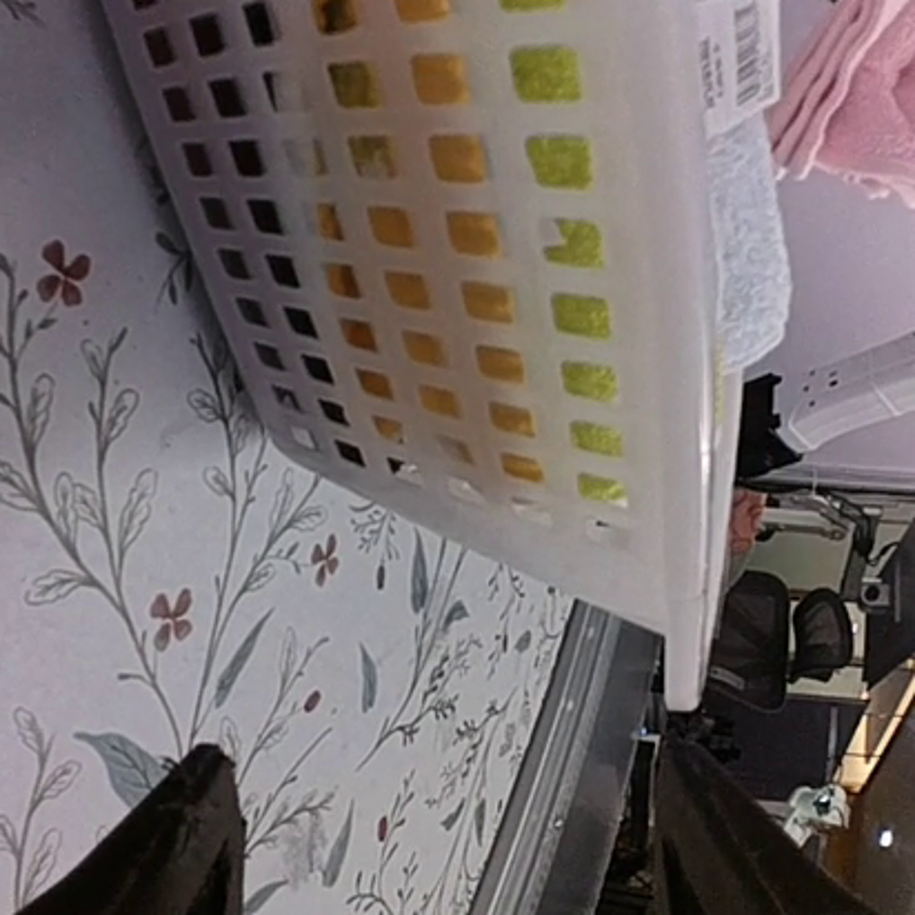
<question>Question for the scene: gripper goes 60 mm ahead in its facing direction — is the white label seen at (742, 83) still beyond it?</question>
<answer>Yes.</answer>
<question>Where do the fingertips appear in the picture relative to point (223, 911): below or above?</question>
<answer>Above.</answer>
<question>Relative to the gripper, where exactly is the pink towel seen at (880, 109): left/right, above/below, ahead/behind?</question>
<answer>Right 148 mm, up 83 mm and forward 178 mm.</answer>
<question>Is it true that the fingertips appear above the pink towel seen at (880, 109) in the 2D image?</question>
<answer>No.</answer>
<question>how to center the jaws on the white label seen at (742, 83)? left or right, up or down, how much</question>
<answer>Right 64 mm and up 86 mm.</answer>
